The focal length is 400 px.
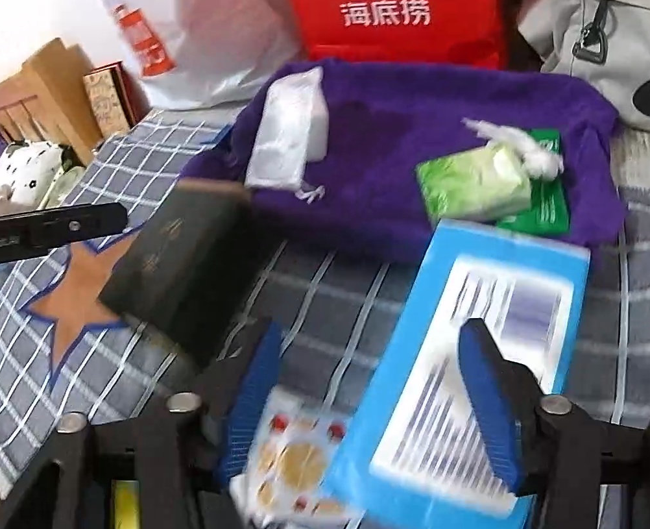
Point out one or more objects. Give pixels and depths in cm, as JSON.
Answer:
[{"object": "translucent white pouch", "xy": [290, 133], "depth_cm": 31.9}, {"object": "small printed packet", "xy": [297, 464], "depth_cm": 19.4}, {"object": "blue box", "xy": [440, 372], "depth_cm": 16.9}, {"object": "dark green box", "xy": [187, 263], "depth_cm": 24.8}, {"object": "purple towel", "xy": [394, 120], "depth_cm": 36.5}]

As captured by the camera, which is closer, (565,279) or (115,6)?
(565,279)

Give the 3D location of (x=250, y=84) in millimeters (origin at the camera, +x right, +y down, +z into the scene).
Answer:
(-92, -210, 435)

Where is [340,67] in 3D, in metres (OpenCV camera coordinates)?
(0.014, -0.210, 0.392)

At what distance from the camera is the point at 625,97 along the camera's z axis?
26.1 centimetres

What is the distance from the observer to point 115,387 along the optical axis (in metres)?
0.278

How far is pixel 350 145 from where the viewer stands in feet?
1.177

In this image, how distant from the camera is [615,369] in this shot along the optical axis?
0.614 feet

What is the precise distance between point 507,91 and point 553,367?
0.909 ft

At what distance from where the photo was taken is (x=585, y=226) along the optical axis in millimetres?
218

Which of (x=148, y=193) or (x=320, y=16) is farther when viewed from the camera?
(x=148, y=193)

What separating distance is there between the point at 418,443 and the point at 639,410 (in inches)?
5.45

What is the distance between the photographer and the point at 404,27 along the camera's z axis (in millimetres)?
340

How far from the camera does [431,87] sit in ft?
1.174

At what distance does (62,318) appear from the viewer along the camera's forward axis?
1.117ft

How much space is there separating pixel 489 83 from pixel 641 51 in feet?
0.501

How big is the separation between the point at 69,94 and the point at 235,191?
2.739 ft
